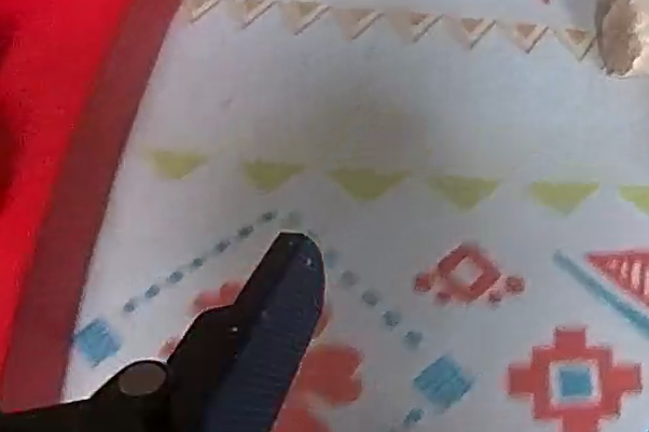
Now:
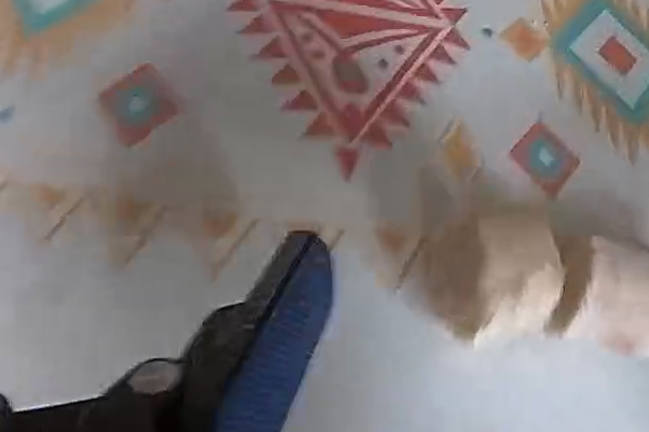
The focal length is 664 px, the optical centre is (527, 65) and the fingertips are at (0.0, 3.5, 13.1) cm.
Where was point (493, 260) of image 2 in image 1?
[638, 15]
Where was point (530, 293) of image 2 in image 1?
out of view
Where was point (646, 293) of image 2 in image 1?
out of view
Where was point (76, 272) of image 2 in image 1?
[378, 50]
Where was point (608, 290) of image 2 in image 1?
out of view
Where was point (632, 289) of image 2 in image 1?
out of view
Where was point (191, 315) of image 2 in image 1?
[454, 68]
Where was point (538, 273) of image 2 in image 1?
out of view
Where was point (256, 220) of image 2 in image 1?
[493, 22]
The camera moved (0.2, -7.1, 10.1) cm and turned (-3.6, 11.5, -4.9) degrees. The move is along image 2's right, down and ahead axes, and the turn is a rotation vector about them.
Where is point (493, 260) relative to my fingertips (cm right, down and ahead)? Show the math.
Same point in image 1: (638, 15)
Lens distortion: small
Without the rotation = (638, 15) rotated by (3.6, -11.5, 4.9) degrees = (510, -22)
Shift in y = -22 - 260 = -282 px
Pixels from centre = -22 - 65 = -87 px
Depth = (focal length * move down - pixels from centre * move ahead) / shift = (664 * (-7.1) - (-87) * 10.1) / (-282) = (-4714.4 - (-878.7)) / (-282) = -3835.7 / (-282) = 13.6 cm
Right of the camera = (x - centre x) * depth / focal length = (493 - 527) * 13.6 / 664 = -0.7 cm
Down from the camera = (y - centre y) * depth / focal length = (260 - 65) * 13.6 / 664 = 4.0 cm
From the fingertips = (right, down, depth) - fingertips = (-0.7, 4.0, 13.6) - (0.0, 3.5, 13.1) = (-0.7, 0.5, 0.5) cm
Between the fingers? yes
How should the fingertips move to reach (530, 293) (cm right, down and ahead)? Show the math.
Same point in image 1: out of view, so can't triangulate
Depth ~ 13.7 cm
Right of the camera ~ 0.1 cm
Down from the camera ~ 4.9 cm
From the fingertips = (right, down, depth) - fingertips = (0.1, 4.9, 13.7) - (0.0, 3.5, 13.1) = (0.1, 1.4, 0.6) cm
Between the fingers? maybe
